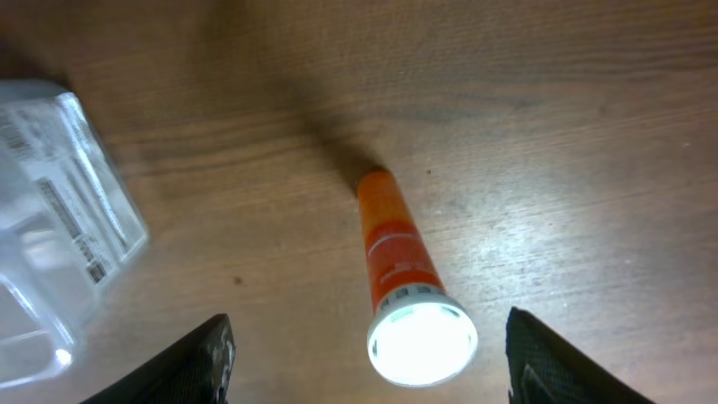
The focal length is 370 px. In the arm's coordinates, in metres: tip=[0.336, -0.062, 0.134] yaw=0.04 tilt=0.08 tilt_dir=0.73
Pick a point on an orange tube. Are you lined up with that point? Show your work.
Orange tube: pixel (392, 247)
Where the gripper would land: (342, 170)
Error right in the image ~ 0.018 m
Error up in the image ~ -0.004 m
Image right, in the arm's axes = (cos(yaw), sin(yaw)) = (cos(0.04), sin(0.04)) = (0.999, 0.040)
Image up, in the arm's axes = (-sin(yaw), cos(yaw)) = (-0.040, 0.999)
Move = error right * image right + error up * image up = 0.018 * (0.999, 0.040) + (-0.004) * (-0.040, 0.999) = (0.018, -0.003) m
Goal = tip + move = (0.336, -0.062) + (0.018, -0.003) = (0.354, -0.065) m
Distance to move = sqrt(0.018**2 + (-0.003)**2) = 0.018 m
Lined up (within 0.02 m)? 0.018 < 0.02, so yes
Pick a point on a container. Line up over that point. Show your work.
Container: pixel (56, 225)
Where the gripper would land: (342, 170)
Error right in the image ~ -0.132 m
Error up in the image ~ -0.004 m
Image right, in the arm's axes = (cos(yaw), sin(yaw)) = (cos(0.04), sin(0.04)) = (0.999, 0.040)
Image up, in the arm's axes = (-sin(yaw), cos(yaw)) = (-0.040, 0.999)
Move = error right * image right + error up * image up = -0.132 * (0.999, 0.040) + (-0.004) * (-0.040, 0.999) = (-0.132, -0.009) m
Goal = tip + move = (0.336, -0.062) + (-0.132, -0.009) = (0.204, -0.071) m
Distance to move = sqrt((-0.132)**2 + (-0.009)**2) = 0.132 m
Lined up before moving (within 0.02 m)? 0.132 >= 0.02, so no
